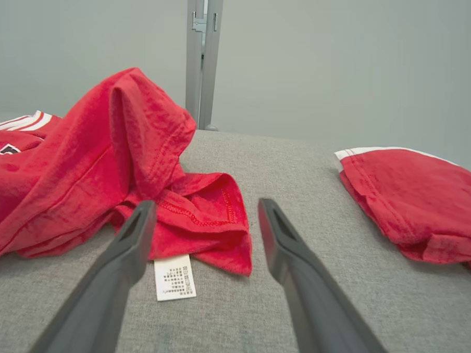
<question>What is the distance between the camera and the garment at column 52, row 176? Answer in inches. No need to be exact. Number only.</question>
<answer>6</answer>
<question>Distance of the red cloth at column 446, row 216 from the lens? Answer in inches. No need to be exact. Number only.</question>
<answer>8</answer>
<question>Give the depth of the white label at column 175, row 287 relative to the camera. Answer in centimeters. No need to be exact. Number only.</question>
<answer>17</answer>
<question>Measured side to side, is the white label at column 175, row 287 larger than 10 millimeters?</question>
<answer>yes</answer>
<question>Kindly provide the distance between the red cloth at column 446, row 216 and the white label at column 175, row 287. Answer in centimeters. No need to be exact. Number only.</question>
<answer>21</answer>
